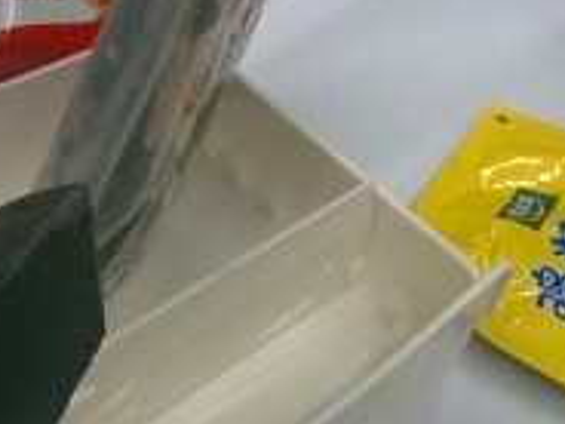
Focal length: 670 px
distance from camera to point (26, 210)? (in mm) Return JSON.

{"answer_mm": 94}

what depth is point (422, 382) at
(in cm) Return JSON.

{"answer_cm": 20.0}

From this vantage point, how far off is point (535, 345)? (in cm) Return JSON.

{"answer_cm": 24.2}

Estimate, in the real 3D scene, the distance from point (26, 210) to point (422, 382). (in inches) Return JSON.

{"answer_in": 5.6}

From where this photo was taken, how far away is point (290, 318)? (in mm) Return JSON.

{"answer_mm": 248}

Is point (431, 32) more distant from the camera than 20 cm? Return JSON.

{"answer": true}

